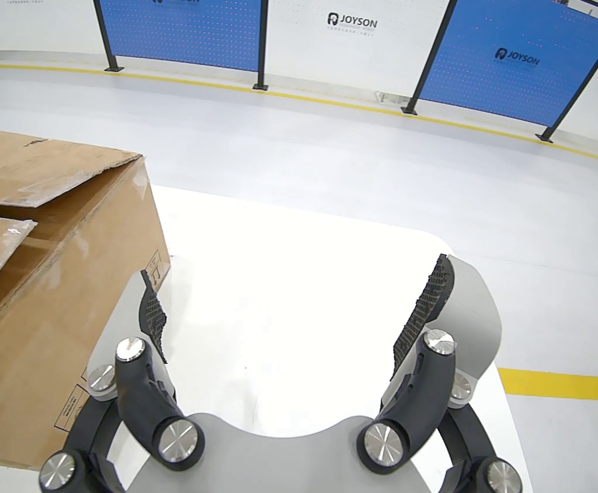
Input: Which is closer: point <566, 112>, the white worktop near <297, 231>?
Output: white worktop near <297, 231>
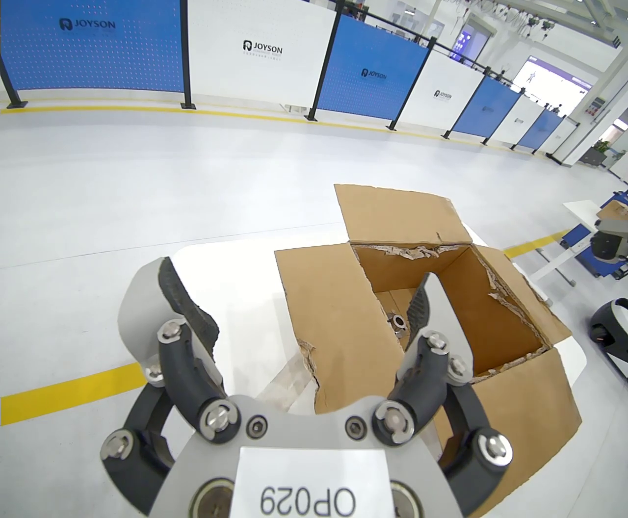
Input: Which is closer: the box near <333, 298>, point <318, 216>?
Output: box near <333, 298>
